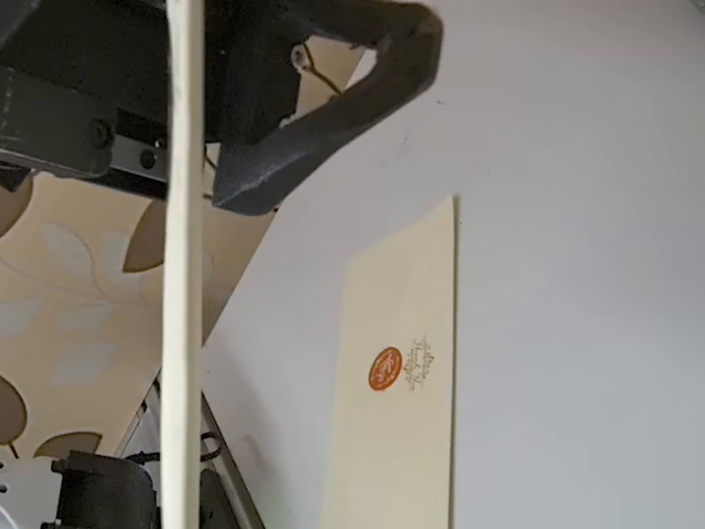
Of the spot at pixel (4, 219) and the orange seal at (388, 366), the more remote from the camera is the spot at pixel (4, 219).
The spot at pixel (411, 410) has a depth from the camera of 444 mm.
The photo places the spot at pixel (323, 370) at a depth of 534 mm.
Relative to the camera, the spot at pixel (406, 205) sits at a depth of 538 mm.
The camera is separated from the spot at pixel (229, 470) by 581 mm.
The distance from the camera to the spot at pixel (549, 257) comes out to 412 mm.
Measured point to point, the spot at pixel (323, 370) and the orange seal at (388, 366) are 72 mm apart.
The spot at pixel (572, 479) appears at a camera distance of 346 mm.
